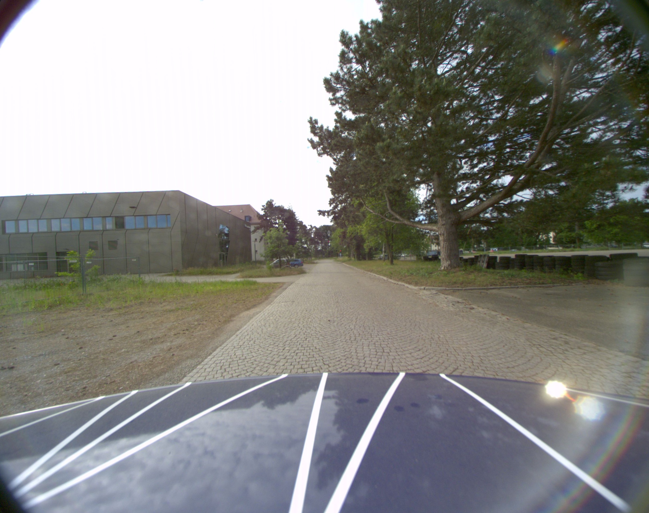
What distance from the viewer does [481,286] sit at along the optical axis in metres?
9.24

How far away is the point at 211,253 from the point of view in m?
34.9

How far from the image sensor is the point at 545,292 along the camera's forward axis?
327 inches

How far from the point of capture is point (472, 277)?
35.3 feet

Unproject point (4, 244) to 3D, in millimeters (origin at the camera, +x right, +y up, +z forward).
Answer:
(-38566, 1779, 27367)

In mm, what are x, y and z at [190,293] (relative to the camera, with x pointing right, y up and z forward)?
(-6679, -1716, 11252)

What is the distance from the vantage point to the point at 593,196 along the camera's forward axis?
550cm

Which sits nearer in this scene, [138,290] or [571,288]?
[571,288]

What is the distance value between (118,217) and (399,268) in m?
33.5

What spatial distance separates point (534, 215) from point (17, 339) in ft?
49.4

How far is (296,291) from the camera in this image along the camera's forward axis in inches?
446

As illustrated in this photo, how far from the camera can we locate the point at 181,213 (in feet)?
91.1

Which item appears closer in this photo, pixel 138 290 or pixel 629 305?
pixel 629 305

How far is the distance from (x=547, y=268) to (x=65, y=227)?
48.5 meters

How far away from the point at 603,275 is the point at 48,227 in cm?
4861

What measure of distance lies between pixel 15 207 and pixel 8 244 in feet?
14.5

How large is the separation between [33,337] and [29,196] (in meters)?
37.0

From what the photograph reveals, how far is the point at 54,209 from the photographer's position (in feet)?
89.4

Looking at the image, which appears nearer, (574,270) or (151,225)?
(574,270)

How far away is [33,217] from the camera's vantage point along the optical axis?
27.3 m

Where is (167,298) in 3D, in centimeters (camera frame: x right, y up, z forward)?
(-727, -180, 1045)

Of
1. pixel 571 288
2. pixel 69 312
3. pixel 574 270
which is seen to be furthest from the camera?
pixel 574 270

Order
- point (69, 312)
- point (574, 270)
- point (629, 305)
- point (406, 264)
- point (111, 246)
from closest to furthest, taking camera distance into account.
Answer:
1. point (629, 305)
2. point (69, 312)
3. point (574, 270)
4. point (406, 264)
5. point (111, 246)
